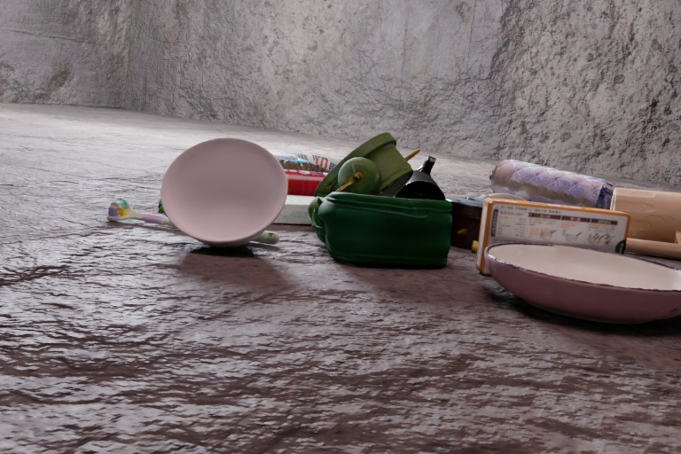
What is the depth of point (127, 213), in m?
0.832
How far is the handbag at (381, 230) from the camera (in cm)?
83.1
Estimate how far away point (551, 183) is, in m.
1.339
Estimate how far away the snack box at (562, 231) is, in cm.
82.7
